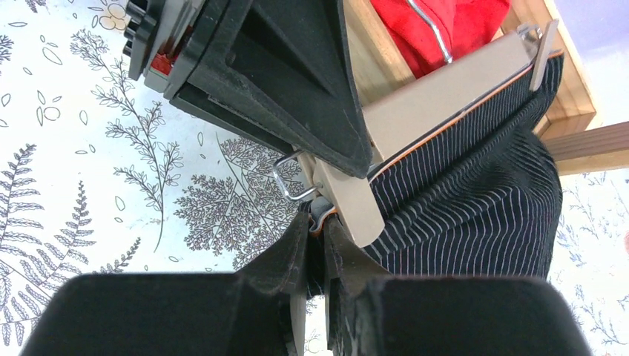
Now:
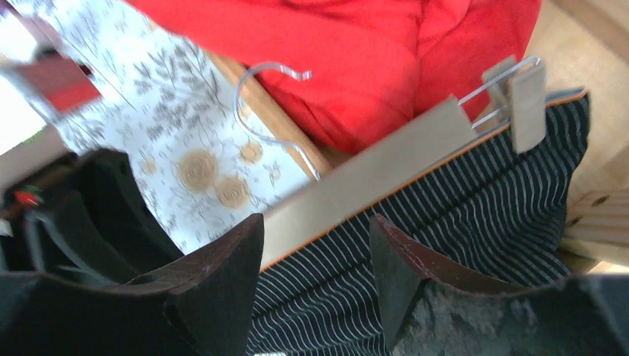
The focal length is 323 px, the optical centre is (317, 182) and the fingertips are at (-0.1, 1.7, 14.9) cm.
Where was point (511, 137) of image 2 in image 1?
[532, 76]
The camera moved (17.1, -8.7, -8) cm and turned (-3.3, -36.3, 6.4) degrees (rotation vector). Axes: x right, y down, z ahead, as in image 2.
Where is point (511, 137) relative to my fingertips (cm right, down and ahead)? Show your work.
Same point in image 1: (532, 76)
Lens distortion: small
Without the rotation = (532, 76) rotated by (3.3, 36.3, -6.4) degrees = (1182, -195)
Shift in x = 1182 - 511 = 671 px
Pixels from centre = 1182 - 317 = 865 px
Depth = (focal length * move right - pixels from centre * move ahead) / shift = (323 * 17.1 - 865 * (-8)) / 671 = (5523.3 - (-6920)) / 671 = 12443.3 / 671 = 18.5 cm
Right of the camera = (x - centre x) * depth / focal length = (511 - 317) * 18.5 / 323 = 11.1 cm
Down from the camera = (y - centre y) * depth / focal length = (137 - 182) * 18.5 / 323 = -2.6 cm
Offset = (right, down, depth) - fingertips = (11.1, -2.6, 18.5) - (-0.1, 1.7, 14.9) = (11.2, -4.3, 3.6) cm
Between the fingers? no
